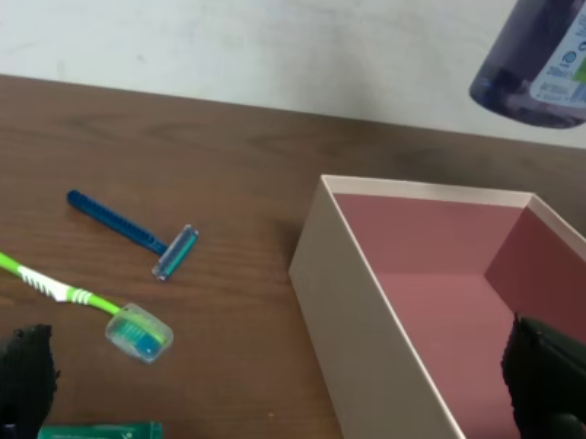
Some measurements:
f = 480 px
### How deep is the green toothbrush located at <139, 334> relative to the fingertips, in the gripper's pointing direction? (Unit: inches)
around 5.7 in

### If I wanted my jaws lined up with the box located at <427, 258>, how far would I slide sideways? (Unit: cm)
right 13.4 cm

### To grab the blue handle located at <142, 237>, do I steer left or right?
left

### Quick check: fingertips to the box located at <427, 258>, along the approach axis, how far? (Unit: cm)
around 26.2 cm

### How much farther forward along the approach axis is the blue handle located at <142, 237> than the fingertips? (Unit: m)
around 0.237 m

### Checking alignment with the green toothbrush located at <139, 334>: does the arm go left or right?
left

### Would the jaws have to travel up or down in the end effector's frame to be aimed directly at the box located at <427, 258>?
down

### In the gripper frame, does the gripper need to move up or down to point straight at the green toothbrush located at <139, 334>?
down

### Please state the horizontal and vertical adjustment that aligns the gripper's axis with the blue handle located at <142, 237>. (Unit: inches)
left 3.9 in, down 5.1 in

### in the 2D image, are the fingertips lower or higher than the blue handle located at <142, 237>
lower

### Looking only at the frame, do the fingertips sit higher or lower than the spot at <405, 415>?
higher

